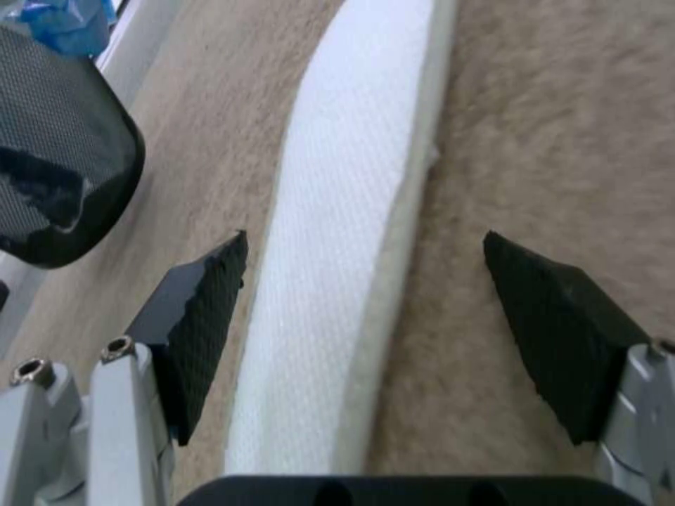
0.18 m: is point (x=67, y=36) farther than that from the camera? yep
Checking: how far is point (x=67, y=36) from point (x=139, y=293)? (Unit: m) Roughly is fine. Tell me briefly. 0.20 m or so.
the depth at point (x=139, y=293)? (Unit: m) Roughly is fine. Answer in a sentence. It's roughly 0.32 m from the lens.
